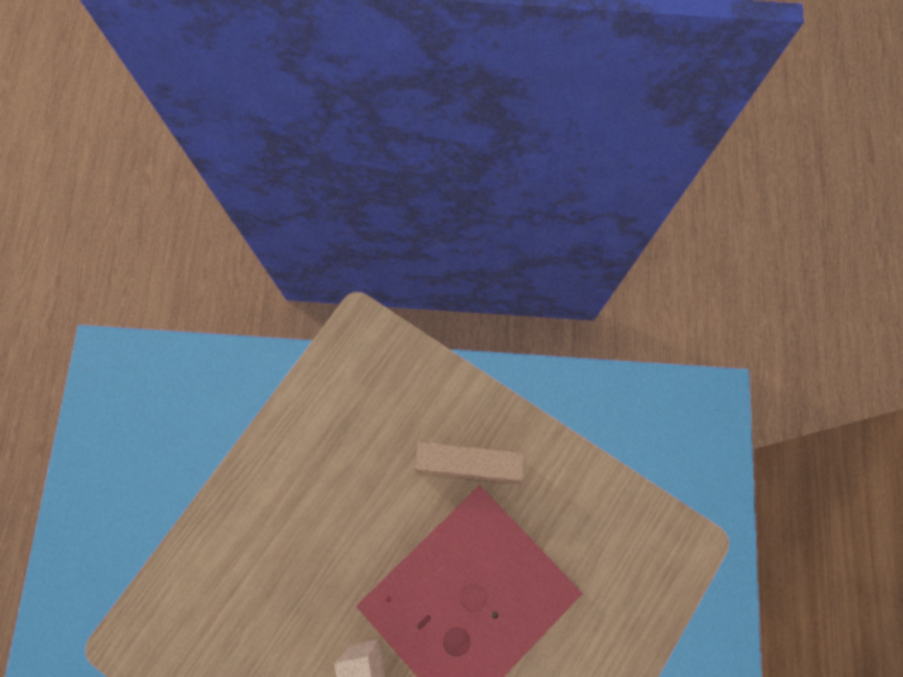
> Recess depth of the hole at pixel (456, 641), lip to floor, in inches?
0.3 in.
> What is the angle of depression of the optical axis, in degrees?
75°.
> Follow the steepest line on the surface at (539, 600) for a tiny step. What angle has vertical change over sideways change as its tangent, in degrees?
0°.
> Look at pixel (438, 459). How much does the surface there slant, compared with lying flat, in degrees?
0°.
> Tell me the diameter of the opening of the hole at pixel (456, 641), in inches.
0.9 in.
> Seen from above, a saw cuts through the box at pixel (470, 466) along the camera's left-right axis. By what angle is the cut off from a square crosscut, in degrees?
86°.
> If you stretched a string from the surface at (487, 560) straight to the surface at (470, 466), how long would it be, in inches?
3.3 in.
